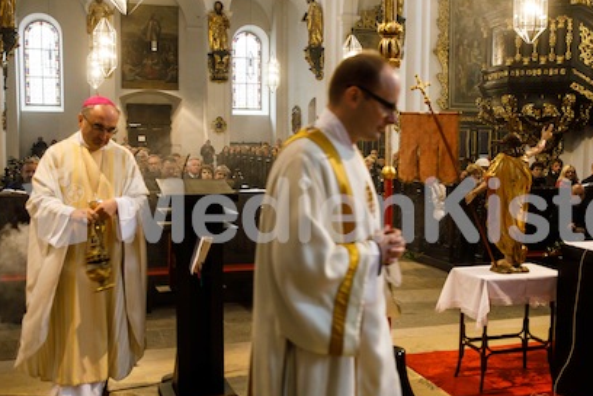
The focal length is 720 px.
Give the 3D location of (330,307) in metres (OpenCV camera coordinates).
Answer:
(0.10, 0.33, 2.14)

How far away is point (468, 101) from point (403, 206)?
17.6ft

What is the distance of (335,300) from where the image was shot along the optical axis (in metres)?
2.15

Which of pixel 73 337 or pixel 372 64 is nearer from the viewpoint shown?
pixel 372 64

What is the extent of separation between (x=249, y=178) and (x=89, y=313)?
42.6 ft

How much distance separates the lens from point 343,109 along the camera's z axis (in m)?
2.31

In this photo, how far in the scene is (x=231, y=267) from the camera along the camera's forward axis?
803 cm

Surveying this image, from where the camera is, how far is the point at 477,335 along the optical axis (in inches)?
258

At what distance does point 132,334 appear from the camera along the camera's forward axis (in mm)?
4499

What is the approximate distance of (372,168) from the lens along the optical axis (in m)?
13.3

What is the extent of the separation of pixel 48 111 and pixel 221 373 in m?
23.2

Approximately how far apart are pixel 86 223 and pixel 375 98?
2527 mm

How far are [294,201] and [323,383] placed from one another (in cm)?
56

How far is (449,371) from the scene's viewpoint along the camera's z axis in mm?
5491

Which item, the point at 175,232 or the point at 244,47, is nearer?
the point at 175,232

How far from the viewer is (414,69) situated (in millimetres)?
15818

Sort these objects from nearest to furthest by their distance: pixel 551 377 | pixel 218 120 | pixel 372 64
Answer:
1. pixel 372 64
2. pixel 551 377
3. pixel 218 120

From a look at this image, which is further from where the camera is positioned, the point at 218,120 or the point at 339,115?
the point at 218,120

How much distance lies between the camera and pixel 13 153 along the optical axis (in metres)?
25.3

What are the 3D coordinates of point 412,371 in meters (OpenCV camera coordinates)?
(0.89, 1.34, 5.54)

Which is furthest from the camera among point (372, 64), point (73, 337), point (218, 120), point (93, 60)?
point (218, 120)

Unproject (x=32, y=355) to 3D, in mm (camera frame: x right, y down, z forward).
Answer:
(-1539, 922, 4277)

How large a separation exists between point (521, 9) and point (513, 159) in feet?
13.5
